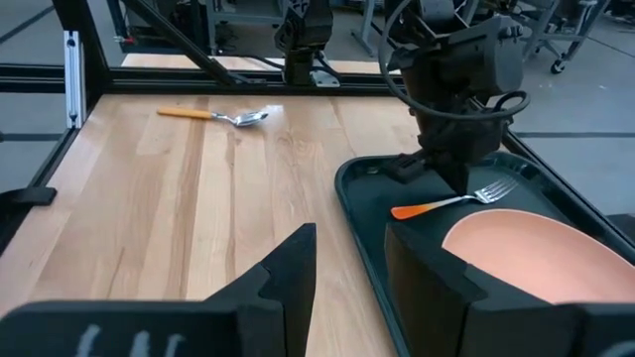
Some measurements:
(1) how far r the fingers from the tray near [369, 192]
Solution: Roughly 34.1 centimetres
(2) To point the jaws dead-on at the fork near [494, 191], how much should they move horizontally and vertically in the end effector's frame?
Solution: Right by 25.0 centimetres, then down by 13.0 centimetres
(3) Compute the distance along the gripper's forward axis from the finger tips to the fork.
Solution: Roughly 34.5 centimetres
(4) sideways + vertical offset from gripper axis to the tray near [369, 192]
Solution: Right by 5.8 centimetres, then down by 11.9 centimetres
